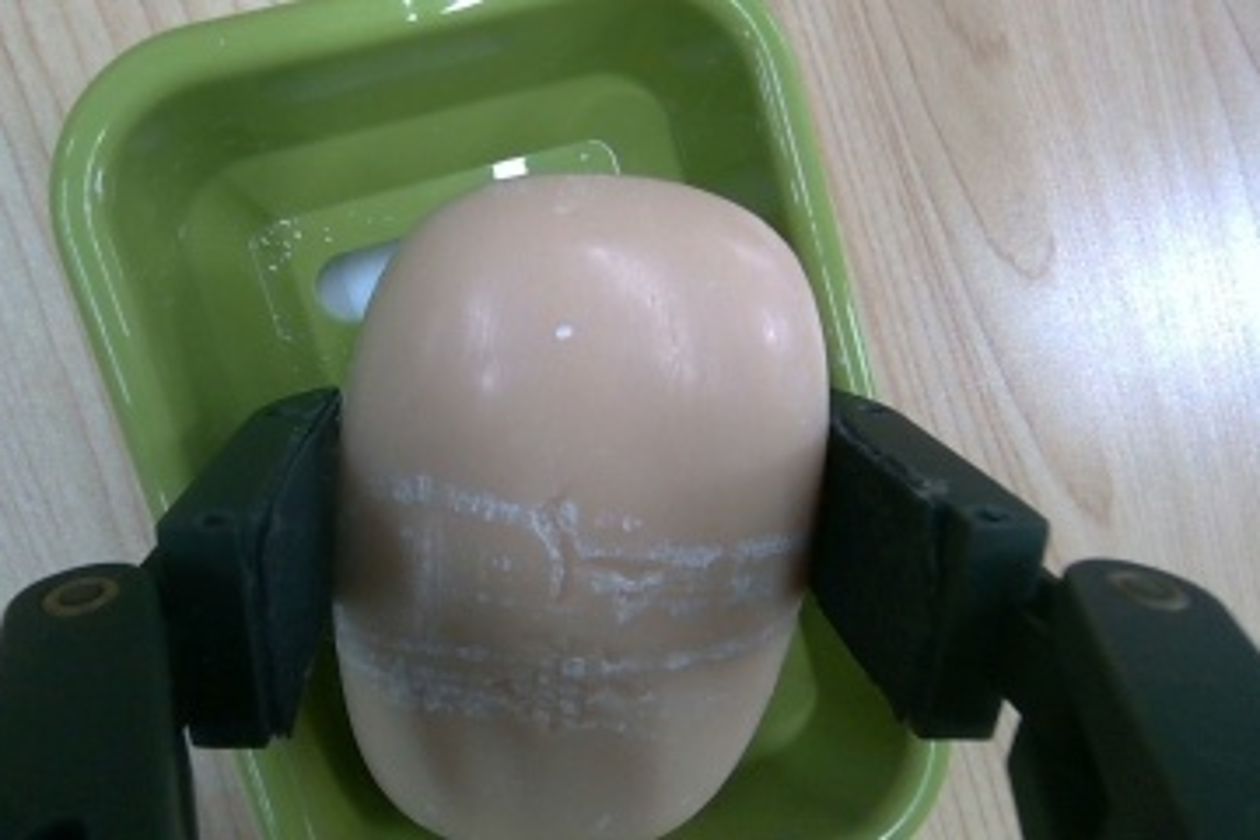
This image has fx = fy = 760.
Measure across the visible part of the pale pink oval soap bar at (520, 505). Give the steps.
Actual size ≈ 5.2 cm
Endpoints: (344, 498), (809, 519)
Size in the image = √((809 − 344)² + (519 − 498)²) = 465 px
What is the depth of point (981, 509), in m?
0.07
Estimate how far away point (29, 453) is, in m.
0.12
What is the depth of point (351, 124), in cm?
10.4
